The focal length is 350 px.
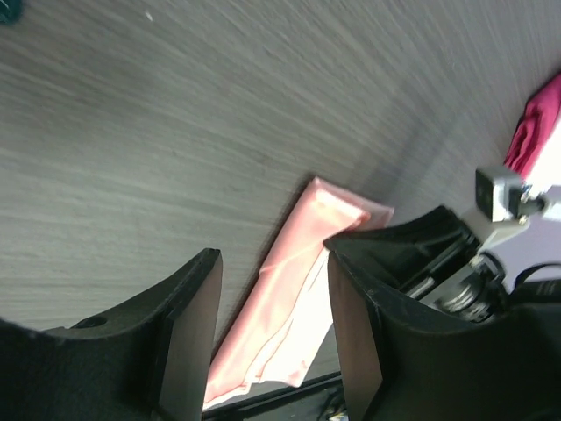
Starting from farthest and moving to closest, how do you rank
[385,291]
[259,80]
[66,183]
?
[259,80] → [66,183] → [385,291]

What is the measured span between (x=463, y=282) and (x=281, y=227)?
170 mm

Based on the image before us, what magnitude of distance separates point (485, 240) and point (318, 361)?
1.012ft

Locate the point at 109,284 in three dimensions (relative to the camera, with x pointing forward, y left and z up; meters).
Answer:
(0.219, 0.110, -0.046)

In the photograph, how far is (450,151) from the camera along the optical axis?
0.43 meters

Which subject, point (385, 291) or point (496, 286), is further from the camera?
point (496, 286)

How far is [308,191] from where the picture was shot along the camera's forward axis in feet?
0.93

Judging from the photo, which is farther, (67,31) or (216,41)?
(216,41)

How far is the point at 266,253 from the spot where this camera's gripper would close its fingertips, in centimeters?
15.4

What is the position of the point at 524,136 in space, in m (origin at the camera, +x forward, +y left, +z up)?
(0.534, -0.381, 0.119)

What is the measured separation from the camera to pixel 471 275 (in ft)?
1.00

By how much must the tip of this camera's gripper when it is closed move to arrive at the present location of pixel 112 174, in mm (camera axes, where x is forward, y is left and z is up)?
(37, 89, 39)

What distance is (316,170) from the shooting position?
290 mm

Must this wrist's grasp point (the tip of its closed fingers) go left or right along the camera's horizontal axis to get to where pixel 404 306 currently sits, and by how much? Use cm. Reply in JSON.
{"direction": "right", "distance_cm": 3.2}

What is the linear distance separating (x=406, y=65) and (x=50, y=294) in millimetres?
315

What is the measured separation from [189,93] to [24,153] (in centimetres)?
8.5

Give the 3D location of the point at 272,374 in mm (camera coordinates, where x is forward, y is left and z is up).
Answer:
(403, 11, -190)

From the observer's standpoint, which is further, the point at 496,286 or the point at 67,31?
the point at 496,286

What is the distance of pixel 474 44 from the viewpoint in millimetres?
347

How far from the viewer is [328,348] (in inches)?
19.76

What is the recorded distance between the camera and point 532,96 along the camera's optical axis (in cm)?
51.9

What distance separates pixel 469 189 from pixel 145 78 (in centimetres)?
52.3

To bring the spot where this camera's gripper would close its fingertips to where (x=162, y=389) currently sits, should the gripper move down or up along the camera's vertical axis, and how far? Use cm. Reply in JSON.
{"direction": "down", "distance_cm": 1.8}

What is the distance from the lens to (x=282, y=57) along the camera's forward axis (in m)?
0.22

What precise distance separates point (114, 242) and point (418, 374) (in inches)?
7.67

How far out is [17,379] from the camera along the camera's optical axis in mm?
36

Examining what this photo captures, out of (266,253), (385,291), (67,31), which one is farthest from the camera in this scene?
(266,253)
